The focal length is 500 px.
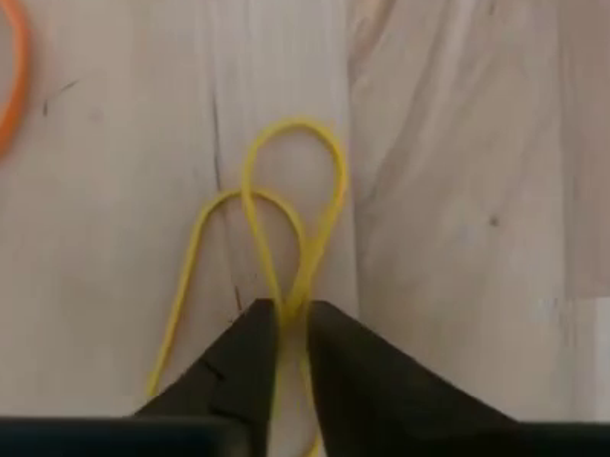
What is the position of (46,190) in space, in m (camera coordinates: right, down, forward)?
(-0.056, -0.008, 0.102)

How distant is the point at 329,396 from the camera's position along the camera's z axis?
8.6 centimetres

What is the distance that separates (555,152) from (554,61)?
19 millimetres

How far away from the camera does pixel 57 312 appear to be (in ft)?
0.34

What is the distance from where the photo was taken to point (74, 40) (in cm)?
10.1

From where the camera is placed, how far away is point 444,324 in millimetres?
109

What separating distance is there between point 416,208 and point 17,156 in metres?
0.09

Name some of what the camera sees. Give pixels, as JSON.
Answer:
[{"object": "yellow rubber band", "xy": [294, 199]}]

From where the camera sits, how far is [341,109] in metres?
0.11

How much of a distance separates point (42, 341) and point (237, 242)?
0.159 ft

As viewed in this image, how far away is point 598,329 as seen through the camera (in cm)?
11.1

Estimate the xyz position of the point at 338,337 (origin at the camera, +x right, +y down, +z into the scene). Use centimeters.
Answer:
(0.5, 1.8, 8.5)

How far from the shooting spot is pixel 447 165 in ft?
0.35

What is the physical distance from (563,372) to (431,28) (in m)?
0.08

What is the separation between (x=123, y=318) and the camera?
104 millimetres
